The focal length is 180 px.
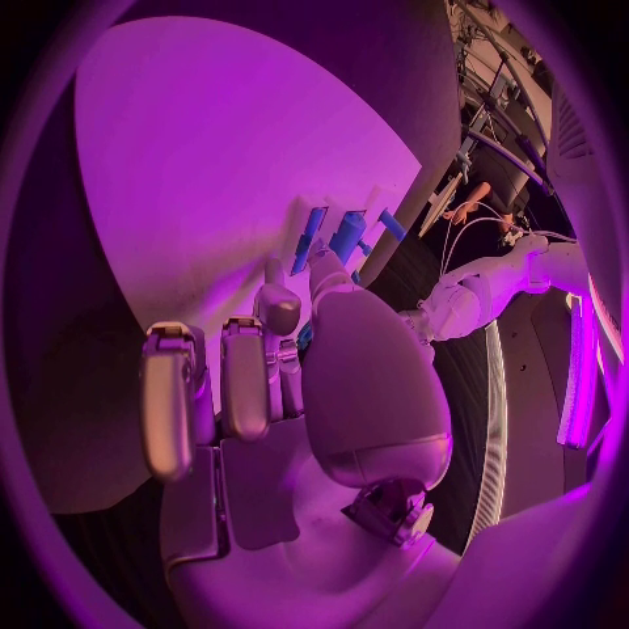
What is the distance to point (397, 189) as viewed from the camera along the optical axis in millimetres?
225

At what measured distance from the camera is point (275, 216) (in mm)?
110

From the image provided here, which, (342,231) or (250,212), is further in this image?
(342,231)

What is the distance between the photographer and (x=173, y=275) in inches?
3.07

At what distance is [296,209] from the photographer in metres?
0.12

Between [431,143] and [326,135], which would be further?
[431,143]

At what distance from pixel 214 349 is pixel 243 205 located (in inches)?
4.47

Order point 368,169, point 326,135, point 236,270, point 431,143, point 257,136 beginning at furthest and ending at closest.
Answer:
point 431,143, point 368,169, point 236,270, point 326,135, point 257,136

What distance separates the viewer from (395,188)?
21.3 centimetres

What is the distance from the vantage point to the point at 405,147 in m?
0.16

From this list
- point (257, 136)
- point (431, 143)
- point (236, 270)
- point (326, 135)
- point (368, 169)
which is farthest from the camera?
point (431, 143)

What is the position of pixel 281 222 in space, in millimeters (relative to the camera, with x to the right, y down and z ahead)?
(-20, -52, 117)

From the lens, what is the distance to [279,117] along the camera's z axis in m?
0.07

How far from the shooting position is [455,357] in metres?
1.32

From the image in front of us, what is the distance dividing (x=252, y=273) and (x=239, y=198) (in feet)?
0.18

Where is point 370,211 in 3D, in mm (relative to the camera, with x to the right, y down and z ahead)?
(76, -102, 198)

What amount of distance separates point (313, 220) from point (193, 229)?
80 millimetres

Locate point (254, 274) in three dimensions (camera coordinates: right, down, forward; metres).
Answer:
(-0.043, -0.025, 0.134)

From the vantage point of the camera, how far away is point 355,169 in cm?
13.2

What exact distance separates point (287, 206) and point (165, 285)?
8.6 centimetres

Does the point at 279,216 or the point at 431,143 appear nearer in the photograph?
the point at 279,216

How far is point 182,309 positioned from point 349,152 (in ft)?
0.49

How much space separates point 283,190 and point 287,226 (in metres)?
0.03
